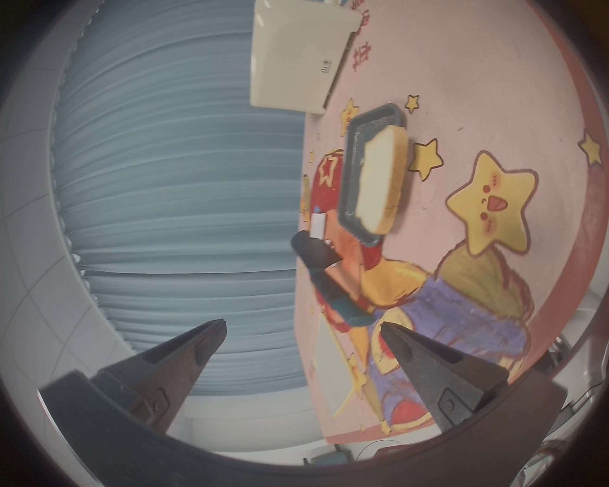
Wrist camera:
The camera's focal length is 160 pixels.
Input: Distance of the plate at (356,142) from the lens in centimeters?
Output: About 19.0 cm from the camera.
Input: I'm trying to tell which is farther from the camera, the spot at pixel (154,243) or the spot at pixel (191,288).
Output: The spot at pixel (191,288) is further.
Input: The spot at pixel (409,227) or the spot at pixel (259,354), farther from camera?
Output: The spot at pixel (259,354) is farther.
